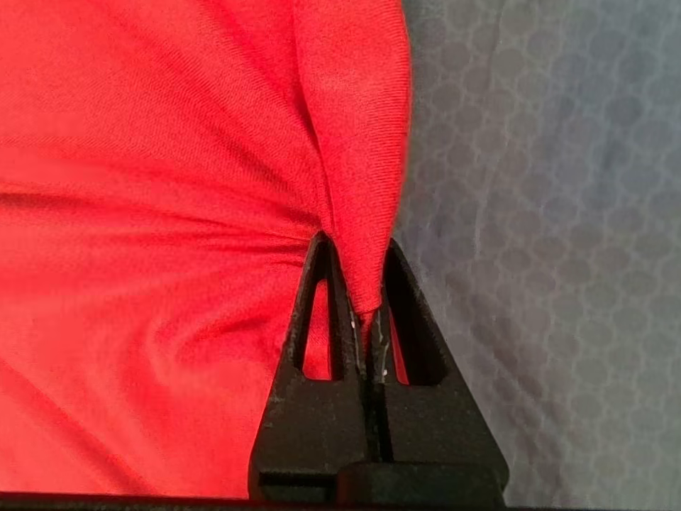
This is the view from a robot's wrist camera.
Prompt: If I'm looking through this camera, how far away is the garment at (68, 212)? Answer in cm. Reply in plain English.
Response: In camera coordinates, the garment at (68, 212) has a depth of 13.7 centimeters.

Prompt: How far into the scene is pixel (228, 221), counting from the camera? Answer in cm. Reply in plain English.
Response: The camera sees pixel (228, 221) at a depth of 13.4 centimeters.

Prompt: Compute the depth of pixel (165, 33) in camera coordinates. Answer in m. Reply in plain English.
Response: From where the picture was taken, pixel (165, 33) is about 0.119 meters away.

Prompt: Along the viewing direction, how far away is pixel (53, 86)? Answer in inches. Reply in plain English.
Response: Along the camera's viewing axis, pixel (53, 86) is 4.9 inches out.

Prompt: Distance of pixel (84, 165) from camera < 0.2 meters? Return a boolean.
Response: true

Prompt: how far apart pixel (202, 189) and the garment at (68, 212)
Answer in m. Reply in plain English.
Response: The real-world distance between pixel (202, 189) and the garment at (68, 212) is approximately 0.045 meters.

